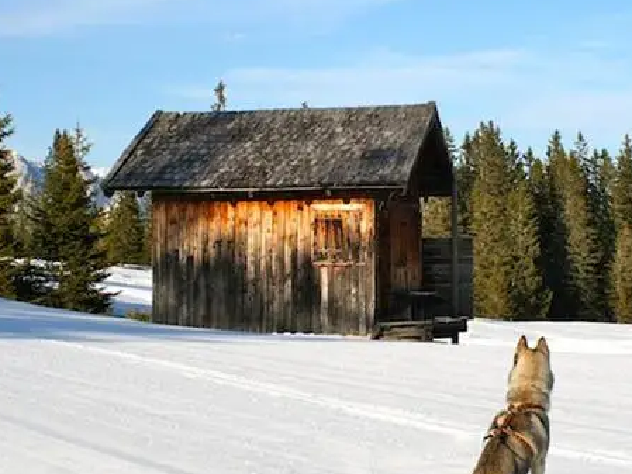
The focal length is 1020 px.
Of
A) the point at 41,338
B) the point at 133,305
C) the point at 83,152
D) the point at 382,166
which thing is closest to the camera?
the point at 41,338

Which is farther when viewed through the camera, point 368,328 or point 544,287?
point 544,287

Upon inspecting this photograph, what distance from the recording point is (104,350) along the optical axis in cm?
1673

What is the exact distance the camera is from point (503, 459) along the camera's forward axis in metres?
6.57

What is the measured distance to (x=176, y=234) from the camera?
90.8ft

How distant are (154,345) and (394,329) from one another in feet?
29.4

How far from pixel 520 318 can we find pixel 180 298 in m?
48.1

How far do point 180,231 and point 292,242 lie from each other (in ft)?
10.9

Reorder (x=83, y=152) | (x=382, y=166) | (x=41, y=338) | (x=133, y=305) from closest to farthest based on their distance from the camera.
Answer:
(x=41, y=338)
(x=382, y=166)
(x=133, y=305)
(x=83, y=152)

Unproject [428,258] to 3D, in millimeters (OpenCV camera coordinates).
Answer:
(3139, 588, 28387)

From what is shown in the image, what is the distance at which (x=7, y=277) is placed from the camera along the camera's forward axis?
1587 inches

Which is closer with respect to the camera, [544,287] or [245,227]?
[245,227]

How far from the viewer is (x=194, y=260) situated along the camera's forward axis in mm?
27494

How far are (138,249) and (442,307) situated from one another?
46245 mm

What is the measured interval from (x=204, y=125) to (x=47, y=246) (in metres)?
14.9

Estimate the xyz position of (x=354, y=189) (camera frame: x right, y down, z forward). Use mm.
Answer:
(943, -1187, 25280)

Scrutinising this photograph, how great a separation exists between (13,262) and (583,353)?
26047mm

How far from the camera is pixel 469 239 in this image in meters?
28.7

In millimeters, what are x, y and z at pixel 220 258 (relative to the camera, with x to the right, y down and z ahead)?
(-2537, 559, 27191)

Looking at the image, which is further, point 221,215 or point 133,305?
point 133,305

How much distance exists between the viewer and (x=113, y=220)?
70108 mm

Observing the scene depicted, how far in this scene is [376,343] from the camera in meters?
22.0

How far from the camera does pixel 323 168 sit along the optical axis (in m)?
25.8
